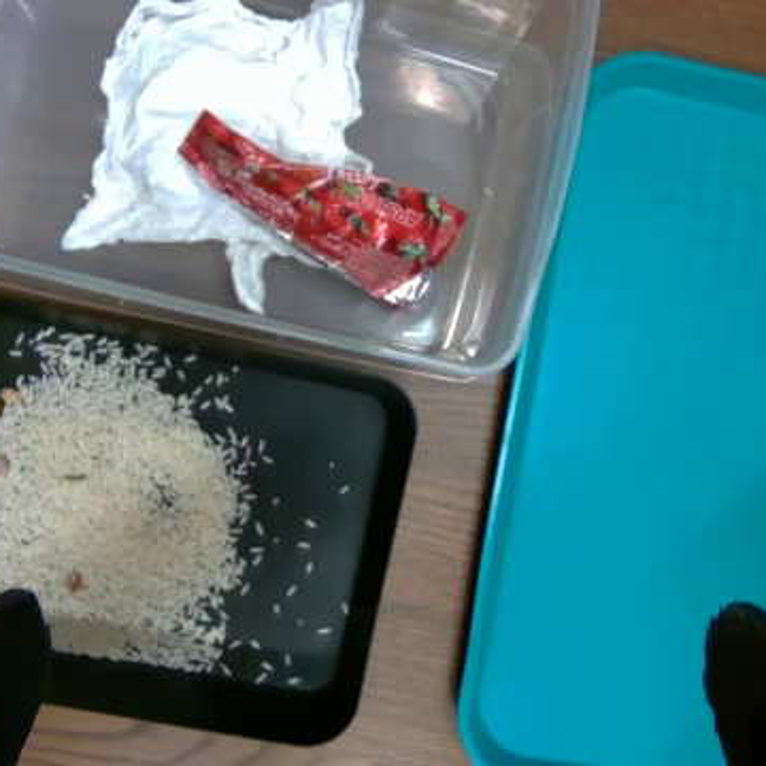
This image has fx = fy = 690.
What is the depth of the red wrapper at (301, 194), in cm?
32.5
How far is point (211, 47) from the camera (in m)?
0.336
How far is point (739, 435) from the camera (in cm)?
39.7
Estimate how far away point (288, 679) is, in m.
0.374
